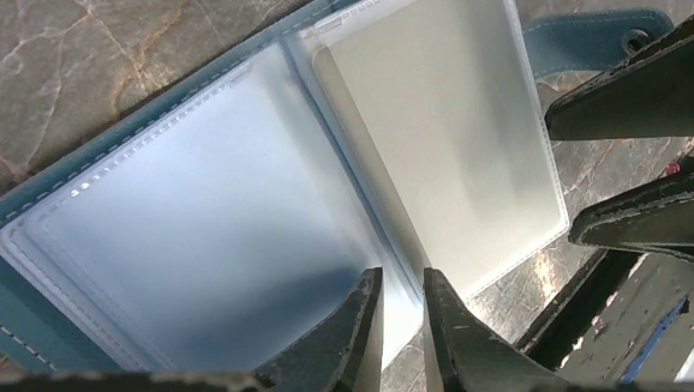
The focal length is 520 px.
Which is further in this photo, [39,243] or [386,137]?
[386,137]

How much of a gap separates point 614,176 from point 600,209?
12.6 centimetres

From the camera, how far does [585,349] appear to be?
243 millimetres

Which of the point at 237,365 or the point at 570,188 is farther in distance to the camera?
the point at 570,188

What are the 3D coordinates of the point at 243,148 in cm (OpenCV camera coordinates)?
(-2.3, -1.1, 12.0)

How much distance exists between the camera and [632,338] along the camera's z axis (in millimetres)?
271

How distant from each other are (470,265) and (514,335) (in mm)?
69

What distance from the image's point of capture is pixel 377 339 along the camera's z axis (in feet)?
0.364

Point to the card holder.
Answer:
[192, 229]

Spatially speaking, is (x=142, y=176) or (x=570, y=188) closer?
(x=142, y=176)

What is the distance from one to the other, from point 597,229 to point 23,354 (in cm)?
13.2

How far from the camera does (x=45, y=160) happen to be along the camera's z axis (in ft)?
0.357

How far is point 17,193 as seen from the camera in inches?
4.18

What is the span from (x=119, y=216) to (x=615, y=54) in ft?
0.464

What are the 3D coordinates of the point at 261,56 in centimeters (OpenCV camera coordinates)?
(-1.9, -3.1, 12.0)

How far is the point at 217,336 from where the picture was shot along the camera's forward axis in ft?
0.413

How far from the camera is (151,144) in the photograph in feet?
0.365

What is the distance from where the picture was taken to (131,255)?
113 mm
